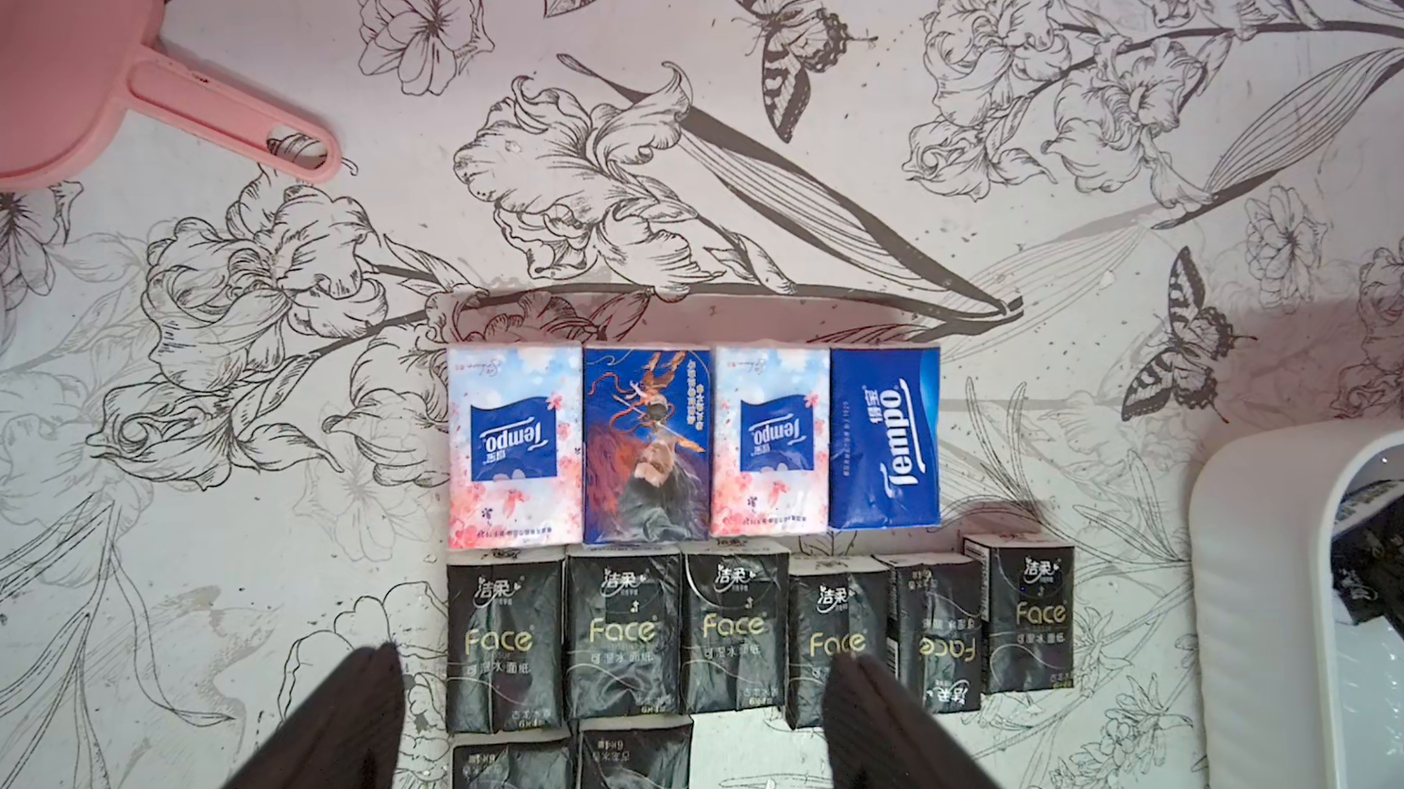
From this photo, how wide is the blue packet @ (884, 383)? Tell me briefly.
Looks like 4.6 centimeters.

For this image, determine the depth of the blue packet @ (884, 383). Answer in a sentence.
It's roughly 26.8 centimeters from the lens.

